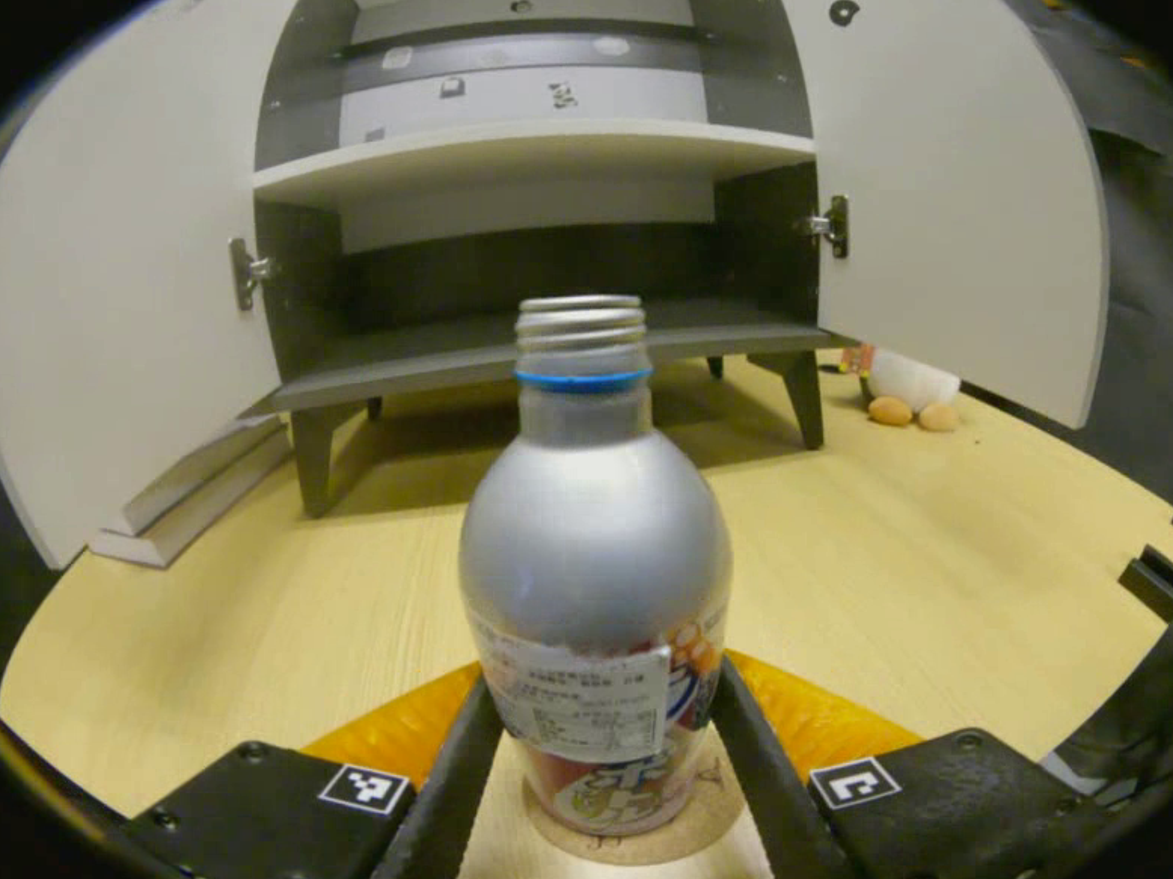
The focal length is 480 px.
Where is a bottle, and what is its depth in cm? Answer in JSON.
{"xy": [597, 579], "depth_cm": 8.2}
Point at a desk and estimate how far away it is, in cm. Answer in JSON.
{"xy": [932, 564], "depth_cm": 26.0}
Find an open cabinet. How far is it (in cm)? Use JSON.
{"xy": [537, 156], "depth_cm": 32.3}
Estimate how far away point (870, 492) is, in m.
0.34
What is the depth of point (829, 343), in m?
0.34
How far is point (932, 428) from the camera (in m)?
0.43
